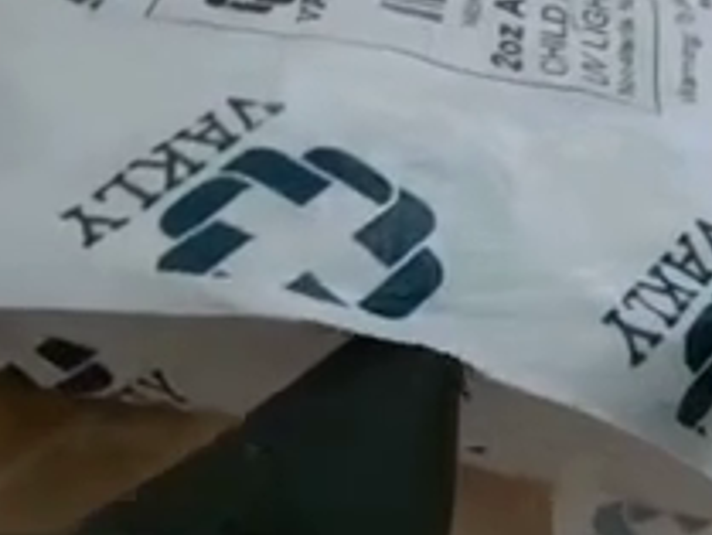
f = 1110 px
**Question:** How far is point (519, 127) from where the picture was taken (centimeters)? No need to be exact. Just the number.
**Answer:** 12

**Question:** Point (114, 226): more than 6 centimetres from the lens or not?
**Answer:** Yes.

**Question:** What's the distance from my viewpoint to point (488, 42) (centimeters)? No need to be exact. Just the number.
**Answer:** 12

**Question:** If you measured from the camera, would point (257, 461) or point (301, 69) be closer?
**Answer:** point (257, 461)

